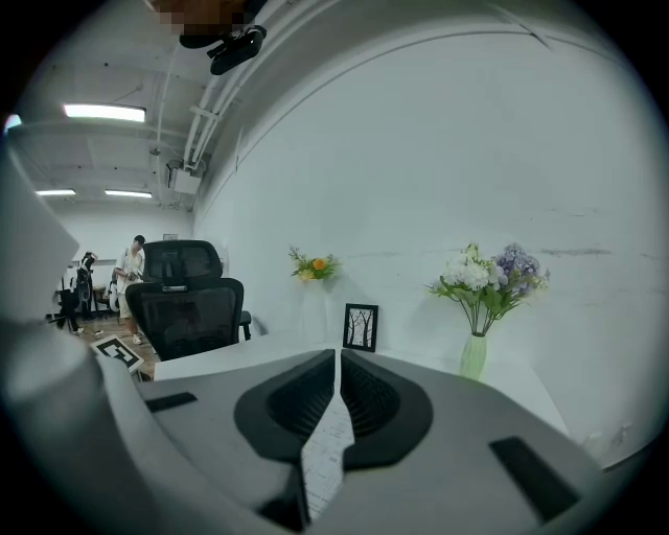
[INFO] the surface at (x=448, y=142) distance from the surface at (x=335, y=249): 54.4cm
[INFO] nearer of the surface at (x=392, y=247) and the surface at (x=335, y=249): the surface at (x=392, y=247)
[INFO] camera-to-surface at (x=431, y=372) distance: 6.8cm
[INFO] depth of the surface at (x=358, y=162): 54.4cm
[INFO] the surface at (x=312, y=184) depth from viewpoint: 69.2cm
